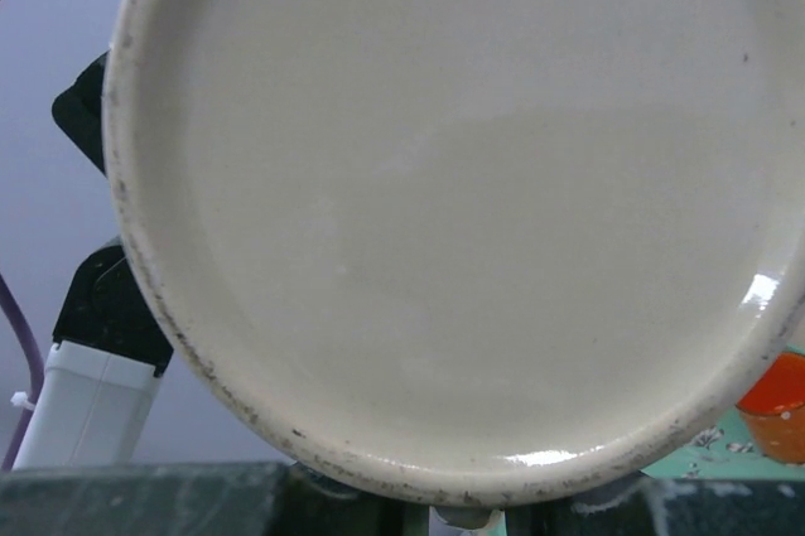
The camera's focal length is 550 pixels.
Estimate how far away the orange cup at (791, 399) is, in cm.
58.1
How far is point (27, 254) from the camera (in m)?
0.691
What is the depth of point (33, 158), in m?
0.654
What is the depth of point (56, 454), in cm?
30.7
